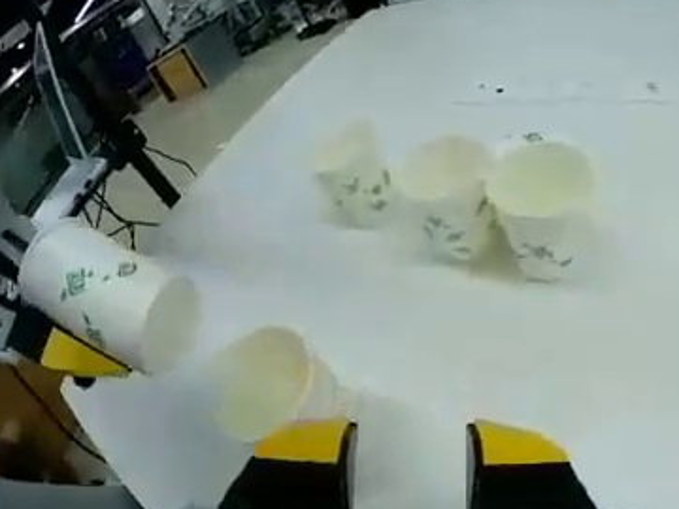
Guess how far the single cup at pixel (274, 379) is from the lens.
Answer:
Approx. 229 mm.
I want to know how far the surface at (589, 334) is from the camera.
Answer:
Approx. 223 mm.
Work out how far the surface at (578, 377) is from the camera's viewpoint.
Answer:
Approx. 210 mm.
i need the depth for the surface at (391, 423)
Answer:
Approx. 253 mm.
